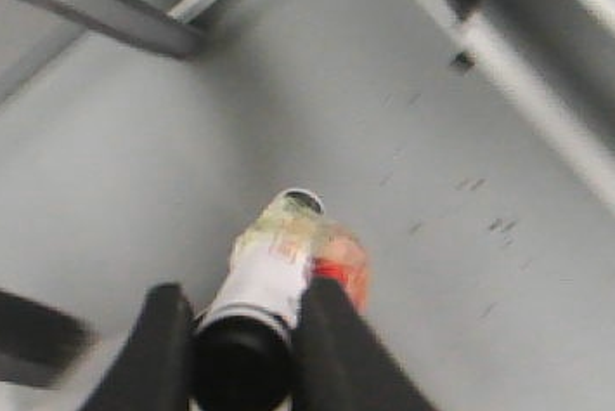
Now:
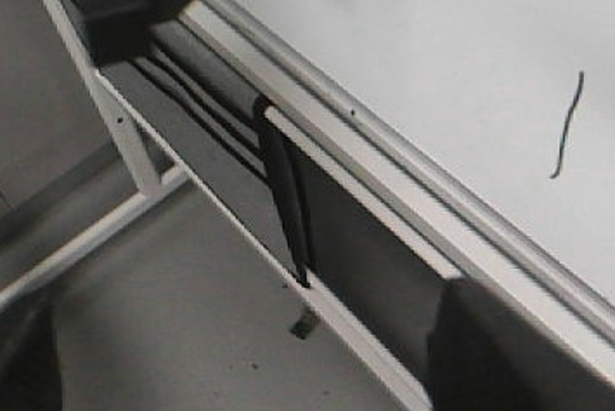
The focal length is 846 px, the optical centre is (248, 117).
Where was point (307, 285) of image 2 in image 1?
[468, 27]
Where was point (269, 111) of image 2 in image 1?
out of view
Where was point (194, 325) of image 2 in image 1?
[349, 55]
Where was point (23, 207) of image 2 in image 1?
out of view
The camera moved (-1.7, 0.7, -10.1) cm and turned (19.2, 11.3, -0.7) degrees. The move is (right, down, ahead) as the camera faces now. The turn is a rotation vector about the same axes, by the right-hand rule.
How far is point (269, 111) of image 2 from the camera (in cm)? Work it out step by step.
Same point in image 1: out of view, so can't triangulate
Estimated depth ≈ 59.9 cm
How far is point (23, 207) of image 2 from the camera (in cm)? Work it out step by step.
Same point in image 1: out of view, so can't triangulate
Estimated depth ≈ 142.8 cm
